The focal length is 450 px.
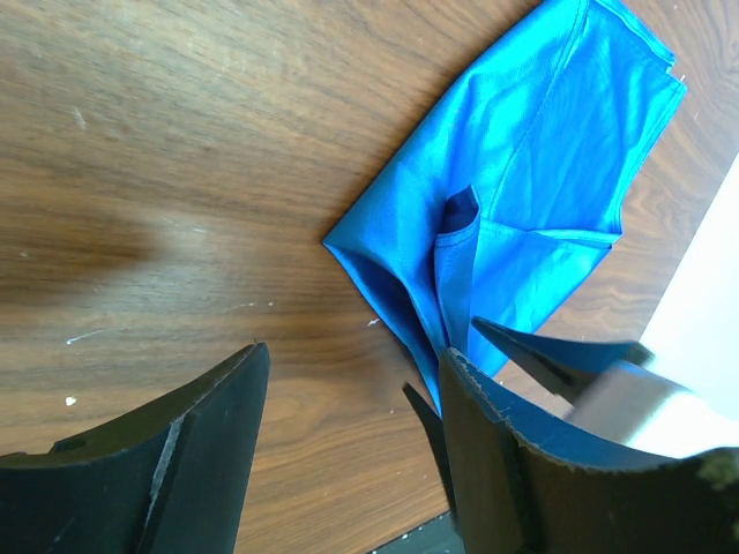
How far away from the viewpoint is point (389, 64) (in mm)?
198

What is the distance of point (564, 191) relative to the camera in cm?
34.5

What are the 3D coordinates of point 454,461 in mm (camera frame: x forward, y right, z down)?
(119, 21, 48)

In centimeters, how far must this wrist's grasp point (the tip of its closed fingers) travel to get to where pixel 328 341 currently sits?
10.0

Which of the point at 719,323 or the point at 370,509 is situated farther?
the point at 719,323

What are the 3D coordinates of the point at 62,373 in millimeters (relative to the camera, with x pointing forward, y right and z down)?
(162, -114, 34)

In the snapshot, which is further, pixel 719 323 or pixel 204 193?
pixel 719 323

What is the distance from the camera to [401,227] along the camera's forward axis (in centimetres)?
22.5

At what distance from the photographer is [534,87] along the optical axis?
263 millimetres

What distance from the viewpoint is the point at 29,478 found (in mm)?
45

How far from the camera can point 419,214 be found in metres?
0.23

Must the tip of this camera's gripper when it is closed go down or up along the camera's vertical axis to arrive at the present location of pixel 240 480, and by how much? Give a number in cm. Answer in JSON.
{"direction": "down", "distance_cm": 2.8}

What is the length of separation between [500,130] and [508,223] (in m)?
0.07

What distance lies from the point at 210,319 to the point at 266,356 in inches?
2.39

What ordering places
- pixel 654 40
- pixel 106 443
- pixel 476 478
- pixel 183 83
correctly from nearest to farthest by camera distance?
pixel 106 443 → pixel 476 478 → pixel 183 83 → pixel 654 40

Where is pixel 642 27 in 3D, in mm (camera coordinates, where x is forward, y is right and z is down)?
(316, 189, -180)

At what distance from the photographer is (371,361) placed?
10.98 inches

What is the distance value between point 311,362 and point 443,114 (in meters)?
0.15

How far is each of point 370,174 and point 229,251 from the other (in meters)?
0.08

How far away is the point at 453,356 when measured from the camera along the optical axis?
0.436ft

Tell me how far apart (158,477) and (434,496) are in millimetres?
413

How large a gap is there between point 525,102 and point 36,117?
0.783 ft

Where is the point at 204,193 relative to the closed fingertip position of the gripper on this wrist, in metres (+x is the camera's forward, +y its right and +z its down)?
(0.021, -0.057, -0.057)

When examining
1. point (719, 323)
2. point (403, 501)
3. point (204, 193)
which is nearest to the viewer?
point (204, 193)

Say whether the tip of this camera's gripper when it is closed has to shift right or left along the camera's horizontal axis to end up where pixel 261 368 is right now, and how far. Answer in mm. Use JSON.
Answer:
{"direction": "left", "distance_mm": 27}

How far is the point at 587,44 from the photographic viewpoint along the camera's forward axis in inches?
11.23

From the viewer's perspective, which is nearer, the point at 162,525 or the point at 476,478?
the point at 162,525
